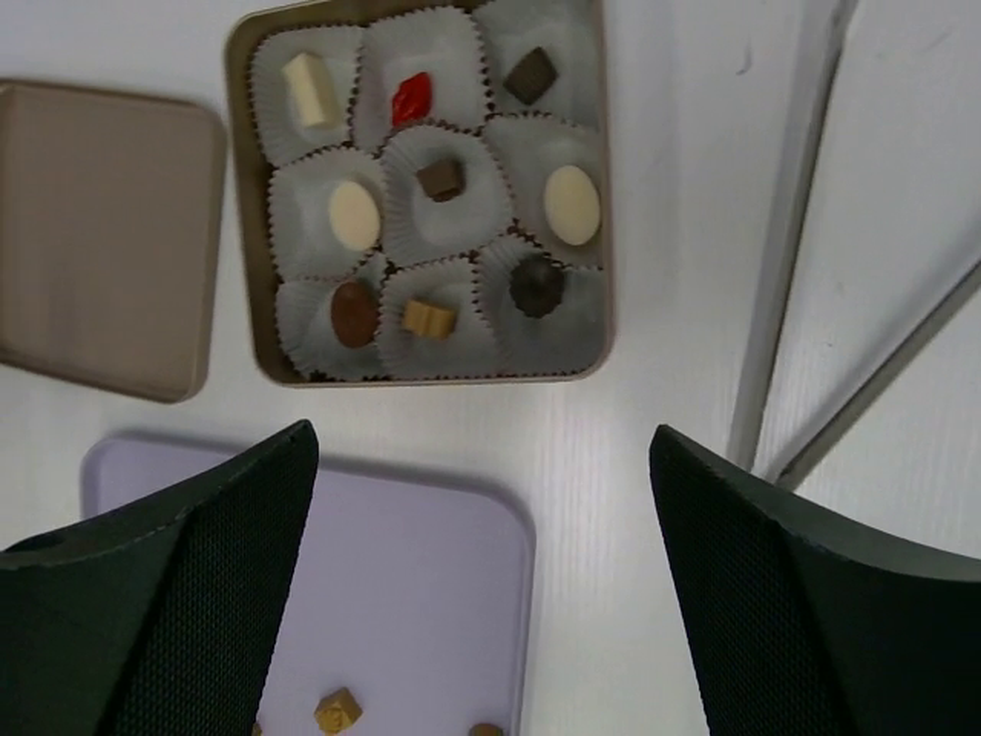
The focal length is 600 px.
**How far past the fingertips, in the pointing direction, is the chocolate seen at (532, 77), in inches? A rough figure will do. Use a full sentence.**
Along the gripper's pointing direction, the chocolate seen at (532, 77) lies ahead of the fingertips by 9 inches.

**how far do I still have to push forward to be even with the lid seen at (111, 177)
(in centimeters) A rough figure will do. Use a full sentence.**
Counting only the direction the gripper points, the lid seen at (111, 177) is ahead of the jaw tips by 25 centimeters.

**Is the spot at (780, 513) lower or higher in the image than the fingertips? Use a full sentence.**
In the image, the spot at (780, 513) appears lower than the fingertips.

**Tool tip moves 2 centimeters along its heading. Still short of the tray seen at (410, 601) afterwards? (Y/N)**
Y

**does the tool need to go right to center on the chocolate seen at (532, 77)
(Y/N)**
Y

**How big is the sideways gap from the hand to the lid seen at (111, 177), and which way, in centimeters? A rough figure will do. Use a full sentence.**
The horizontal offset in the image from the tool tip to the lid seen at (111, 177) is 24 centimeters left.

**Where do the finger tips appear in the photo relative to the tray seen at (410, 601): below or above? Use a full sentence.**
The finger tips appear above the tray seen at (410, 601) in the photo.

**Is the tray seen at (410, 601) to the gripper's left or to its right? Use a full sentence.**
To line up with the tray seen at (410, 601), the gripper must shift left.

